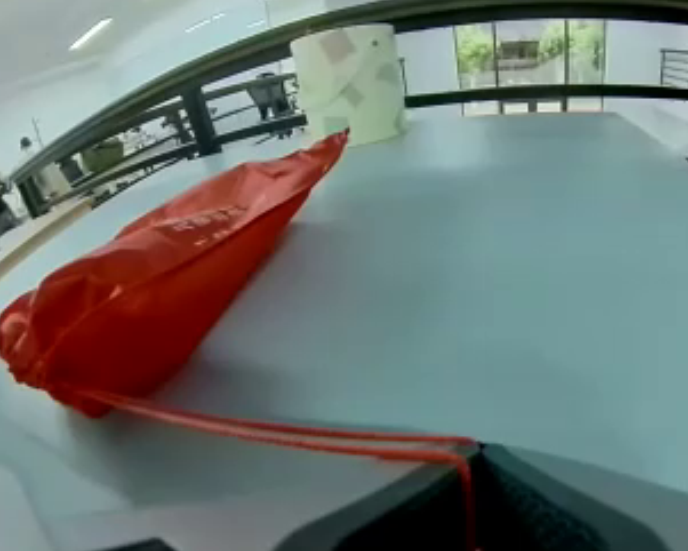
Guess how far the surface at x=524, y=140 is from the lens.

39.8 centimetres

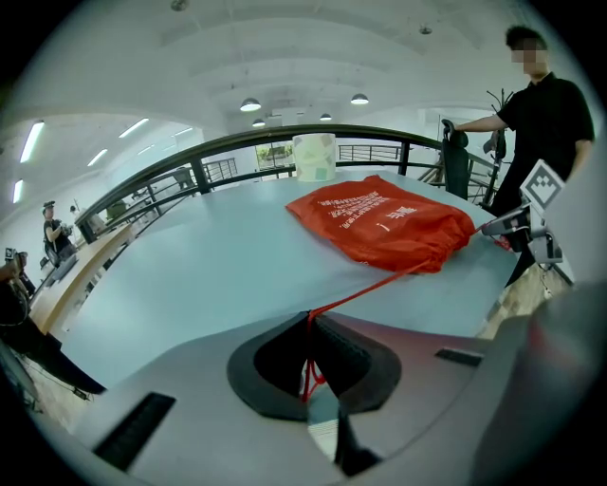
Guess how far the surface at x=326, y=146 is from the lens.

48.2 centimetres

